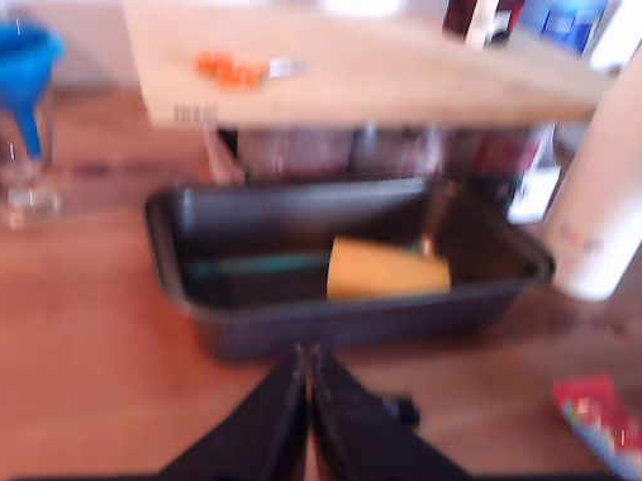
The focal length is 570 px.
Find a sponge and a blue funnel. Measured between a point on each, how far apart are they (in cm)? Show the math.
Sponge: at (384, 272), depth ≈ 43.4 cm
Blue funnel: at (5, 67), depth ≈ 39.7 cm
Offset across the image ≈ 30.3 cm
Depth offset = 43.4 - 39.7 = 3.7 cm
Straight-line distance = √(offset across the image² + depth offset²) = √(30.3² + 3.7²) = 30.5 cm
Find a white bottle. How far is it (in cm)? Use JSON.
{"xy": [624, 157], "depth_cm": 41.7}
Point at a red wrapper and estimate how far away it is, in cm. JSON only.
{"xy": [616, 434], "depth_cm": 33.8}
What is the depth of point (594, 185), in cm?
44.1
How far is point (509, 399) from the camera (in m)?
0.375
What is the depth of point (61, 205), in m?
0.506
